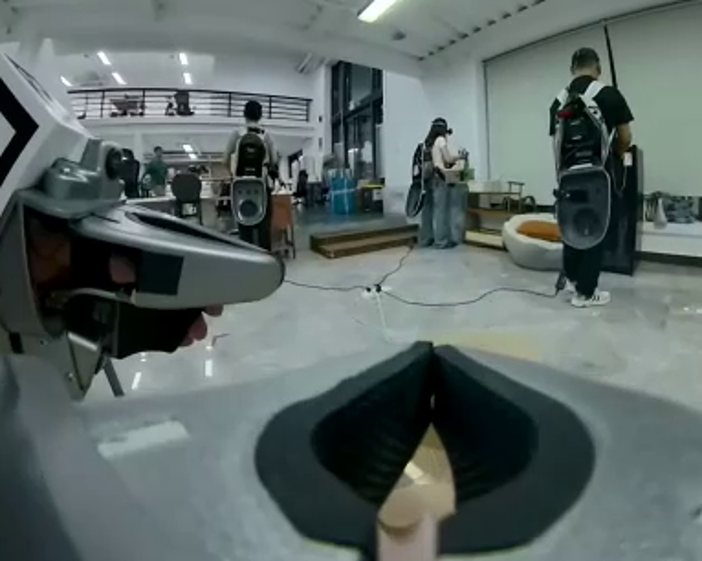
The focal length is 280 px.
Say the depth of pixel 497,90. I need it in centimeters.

288.4

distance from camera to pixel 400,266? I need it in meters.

2.867

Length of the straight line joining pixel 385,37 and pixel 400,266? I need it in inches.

133.0

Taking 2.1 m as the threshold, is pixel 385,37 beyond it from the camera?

yes

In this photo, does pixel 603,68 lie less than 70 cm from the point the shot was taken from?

no

